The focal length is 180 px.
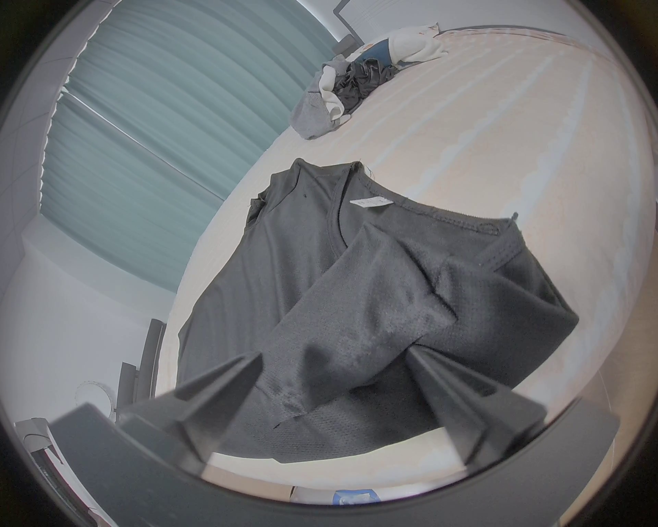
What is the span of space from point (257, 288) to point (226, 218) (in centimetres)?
61.8

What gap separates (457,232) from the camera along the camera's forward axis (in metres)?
0.10

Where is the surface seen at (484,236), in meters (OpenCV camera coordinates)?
(0.090, -0.016, 0.082)

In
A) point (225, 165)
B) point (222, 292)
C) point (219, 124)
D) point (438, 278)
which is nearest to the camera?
point (438, 278)

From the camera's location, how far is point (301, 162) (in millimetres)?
272

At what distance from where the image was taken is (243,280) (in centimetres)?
26.0

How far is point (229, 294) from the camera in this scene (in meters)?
0.28

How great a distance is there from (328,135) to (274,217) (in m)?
0.23

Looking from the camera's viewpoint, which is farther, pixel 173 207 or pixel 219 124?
pixel 173 207

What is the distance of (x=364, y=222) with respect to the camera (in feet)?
0.50

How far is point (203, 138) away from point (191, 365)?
65.66 inches

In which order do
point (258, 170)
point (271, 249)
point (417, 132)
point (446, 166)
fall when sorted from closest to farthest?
point (446, 166), point (417, 132), point (271, 249), point (258, 170)

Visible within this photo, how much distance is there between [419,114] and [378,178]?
0.13 metres

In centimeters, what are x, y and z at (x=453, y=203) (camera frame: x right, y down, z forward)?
(8.8, -4.2, 10.6)

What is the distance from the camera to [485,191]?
0.09m

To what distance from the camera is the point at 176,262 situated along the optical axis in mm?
1758

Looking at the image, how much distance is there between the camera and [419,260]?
104mm

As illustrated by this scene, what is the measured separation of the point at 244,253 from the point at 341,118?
340 mm

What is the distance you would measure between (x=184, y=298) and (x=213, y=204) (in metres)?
1.22

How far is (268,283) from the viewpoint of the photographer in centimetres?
20.6

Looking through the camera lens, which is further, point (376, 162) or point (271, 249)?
point (271, 249)

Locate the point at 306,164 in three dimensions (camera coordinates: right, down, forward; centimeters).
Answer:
(-3.6, -15.8, 26.1)

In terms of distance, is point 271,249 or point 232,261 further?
point 232,261
